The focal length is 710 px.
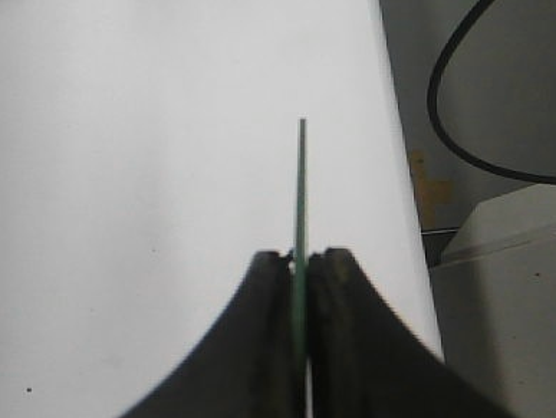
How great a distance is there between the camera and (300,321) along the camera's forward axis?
0.104 meters

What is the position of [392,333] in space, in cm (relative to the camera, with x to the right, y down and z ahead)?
(1.4, 1.5, 8.7)

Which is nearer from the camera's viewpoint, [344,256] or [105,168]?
[344,256]

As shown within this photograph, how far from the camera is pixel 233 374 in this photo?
0.078 m

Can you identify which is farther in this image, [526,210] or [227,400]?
[526,210]

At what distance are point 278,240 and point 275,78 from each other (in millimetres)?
78

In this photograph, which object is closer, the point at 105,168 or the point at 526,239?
the point at 105,168

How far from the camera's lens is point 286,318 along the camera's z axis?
9.2 cm

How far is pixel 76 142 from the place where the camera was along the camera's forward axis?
0.306 m

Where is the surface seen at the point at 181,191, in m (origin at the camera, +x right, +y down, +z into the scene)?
(-0.041, -0.008, 0.305)

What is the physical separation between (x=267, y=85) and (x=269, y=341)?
251 millimetres

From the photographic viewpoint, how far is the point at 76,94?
313mm

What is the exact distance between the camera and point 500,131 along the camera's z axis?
1.087 metres

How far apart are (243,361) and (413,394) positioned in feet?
0.063

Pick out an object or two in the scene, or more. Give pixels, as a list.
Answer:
- board (300,198)

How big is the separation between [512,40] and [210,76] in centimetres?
94.6

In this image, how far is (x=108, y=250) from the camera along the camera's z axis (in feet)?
0.964

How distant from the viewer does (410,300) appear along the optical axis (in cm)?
30.1
